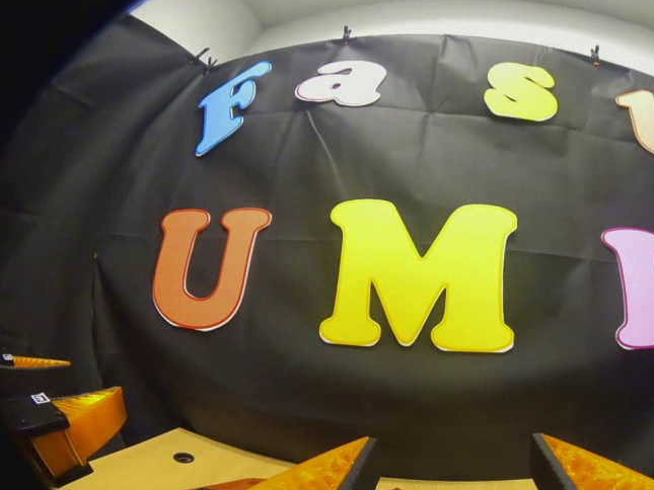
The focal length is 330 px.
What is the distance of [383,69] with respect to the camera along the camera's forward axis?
0.795 m

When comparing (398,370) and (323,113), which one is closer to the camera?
(398,370)

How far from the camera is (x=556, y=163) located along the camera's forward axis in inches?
23.03

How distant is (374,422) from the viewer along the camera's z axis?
0.527m

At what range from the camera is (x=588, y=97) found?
0.626 meters

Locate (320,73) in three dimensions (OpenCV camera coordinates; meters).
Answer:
(-0.077, -0.563, 0.832)

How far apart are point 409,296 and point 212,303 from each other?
1.381 ft

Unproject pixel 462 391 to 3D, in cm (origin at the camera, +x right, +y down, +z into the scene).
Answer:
(22.7, 29.6, 48.3)

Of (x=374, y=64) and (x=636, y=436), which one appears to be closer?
(x=636, y=436)

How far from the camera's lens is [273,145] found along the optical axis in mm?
758

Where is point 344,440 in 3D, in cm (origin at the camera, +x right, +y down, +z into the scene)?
(-0.1, 43.8, 54.9)

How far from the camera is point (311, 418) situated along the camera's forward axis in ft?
1.854

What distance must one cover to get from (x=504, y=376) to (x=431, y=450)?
0.770 feet

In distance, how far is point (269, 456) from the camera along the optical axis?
624 millimetres

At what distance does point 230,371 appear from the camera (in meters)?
0.629

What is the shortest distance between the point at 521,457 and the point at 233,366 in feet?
2.121

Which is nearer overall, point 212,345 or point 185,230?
point 212,345

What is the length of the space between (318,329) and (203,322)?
0.276 meters

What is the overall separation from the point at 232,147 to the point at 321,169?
0.279 metres

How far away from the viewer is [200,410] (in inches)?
26.46

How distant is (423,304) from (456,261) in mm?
108
